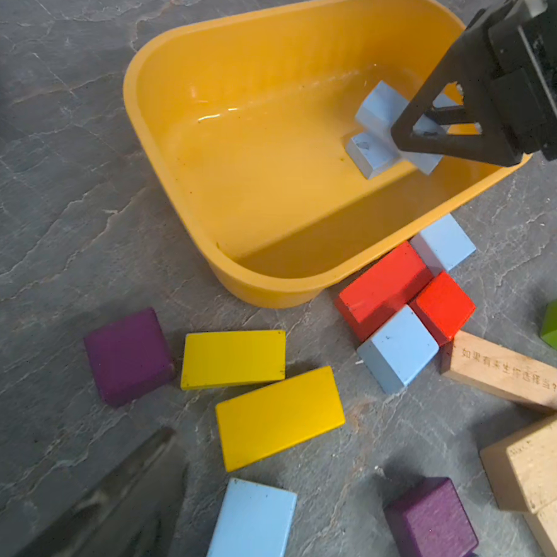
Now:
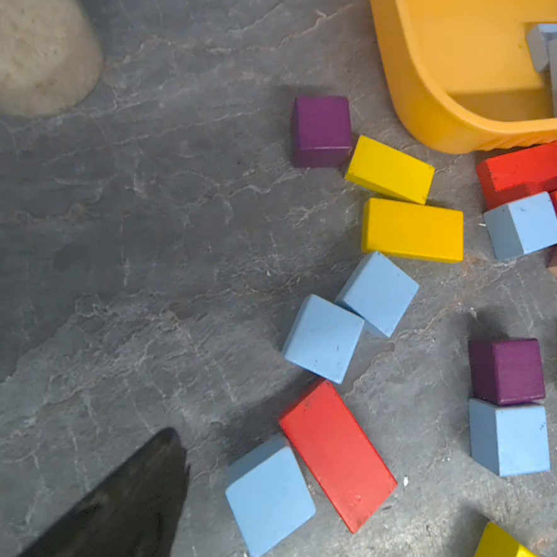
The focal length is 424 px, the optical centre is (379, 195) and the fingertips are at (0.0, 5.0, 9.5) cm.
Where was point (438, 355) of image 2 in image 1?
[354, 549]
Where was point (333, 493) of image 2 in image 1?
out of view
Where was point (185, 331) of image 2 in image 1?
out of view
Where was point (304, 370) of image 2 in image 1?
out of view
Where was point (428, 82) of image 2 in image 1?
[228, 270]
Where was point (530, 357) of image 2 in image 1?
[448, 503]
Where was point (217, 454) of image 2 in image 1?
out of view
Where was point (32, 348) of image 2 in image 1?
out of view
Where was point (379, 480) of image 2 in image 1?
out of view
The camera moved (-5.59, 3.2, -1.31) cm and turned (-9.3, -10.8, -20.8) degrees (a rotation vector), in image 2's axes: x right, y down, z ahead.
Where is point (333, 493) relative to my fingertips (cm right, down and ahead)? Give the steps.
In image 1: out of view, so can't triangulate
Depth by eye ≈ 19.8 cm
Right of the camera ≈ -2.1 cm
Down from the camera ≈ 13.1 cm
Offset = (right, down, depth) − fingertips = (-2.1, 13.1, 19.8) − (0.0, 5.0, 9.5) = (-2.1, 8.1, 10.3) cm
Between the fingers? no
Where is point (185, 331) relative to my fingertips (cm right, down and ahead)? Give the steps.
In image 1: out of view, so can't triangulate
Depth by eye ≈ 21.1 cm
Right of the camera ≈ -9.7 cm
Down from the camera ≈ 6.3 cm
Offset = (right, down, depth) − fingertips = (-9.7, 6.3, 21.1) − (0.0, 5.0, 9.5) = (-9.7, 1.3, 11.6) cm
Between the fingers? no
